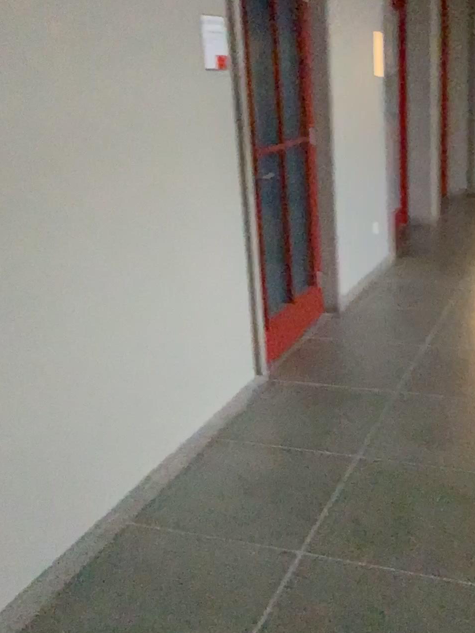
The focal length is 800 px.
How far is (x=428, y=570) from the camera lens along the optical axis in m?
2.38

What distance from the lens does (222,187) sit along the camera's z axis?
11.5 ft

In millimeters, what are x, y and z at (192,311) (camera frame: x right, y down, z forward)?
(-185, -22, 3283)

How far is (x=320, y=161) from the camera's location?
4.72m

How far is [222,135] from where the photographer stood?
3.45 metres

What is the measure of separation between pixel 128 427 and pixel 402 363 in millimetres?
1716

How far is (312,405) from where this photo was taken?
143 inches

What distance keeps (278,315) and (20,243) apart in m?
2.24

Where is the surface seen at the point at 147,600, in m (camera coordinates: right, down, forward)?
(-0.26, 0.83, 2.36)

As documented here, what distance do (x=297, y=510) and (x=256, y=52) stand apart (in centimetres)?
233

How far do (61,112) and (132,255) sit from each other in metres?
0.60

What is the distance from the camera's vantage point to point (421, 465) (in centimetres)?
301

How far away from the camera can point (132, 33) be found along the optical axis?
108 inches

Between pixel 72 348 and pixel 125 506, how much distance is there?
0.66 meters

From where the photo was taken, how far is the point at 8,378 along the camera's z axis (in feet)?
7.42

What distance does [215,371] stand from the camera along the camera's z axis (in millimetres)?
3520

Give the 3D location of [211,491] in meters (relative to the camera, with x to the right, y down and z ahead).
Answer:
(-0.10, 0.64, 2.95)
